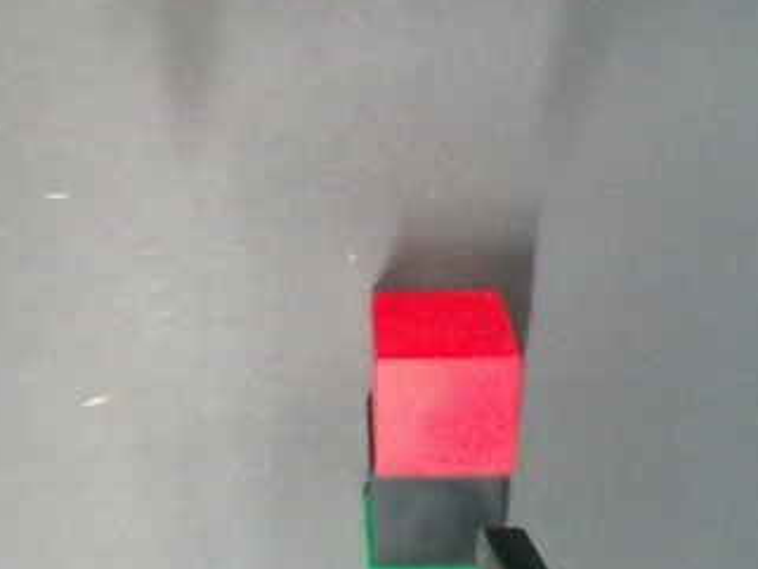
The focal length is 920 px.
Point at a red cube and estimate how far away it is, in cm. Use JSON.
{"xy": [447, 367], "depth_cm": 21.6}
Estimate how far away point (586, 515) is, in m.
0.27
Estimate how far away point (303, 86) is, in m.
0.23
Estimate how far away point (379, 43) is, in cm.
22.4
